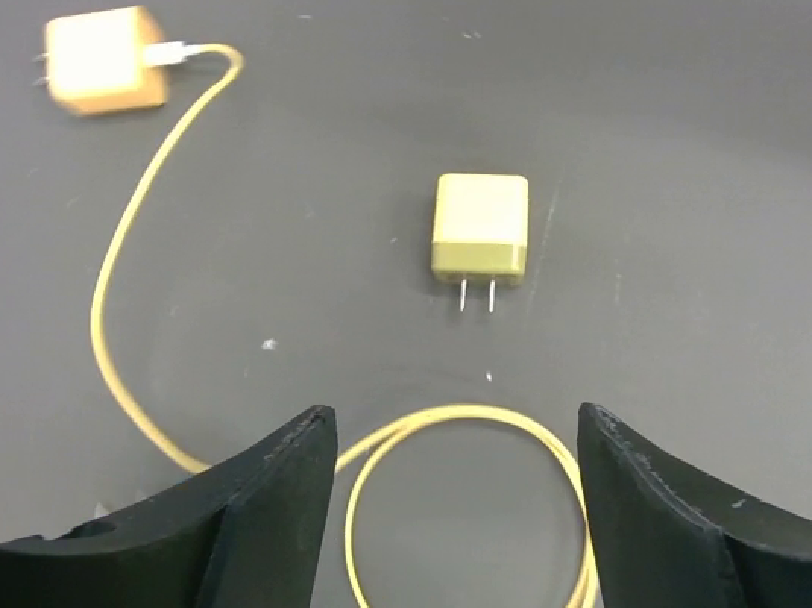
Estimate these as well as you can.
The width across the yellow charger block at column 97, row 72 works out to 1.8 inches.
